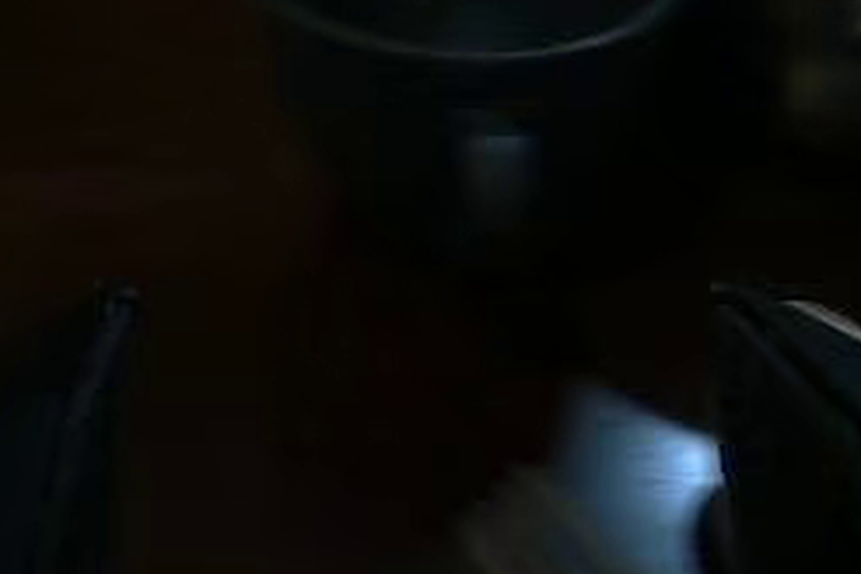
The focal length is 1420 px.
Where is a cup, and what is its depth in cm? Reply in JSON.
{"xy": [467, 22], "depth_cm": 38.1}
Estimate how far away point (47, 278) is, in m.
0.337
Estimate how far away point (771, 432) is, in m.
0.093
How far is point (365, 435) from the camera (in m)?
0.292
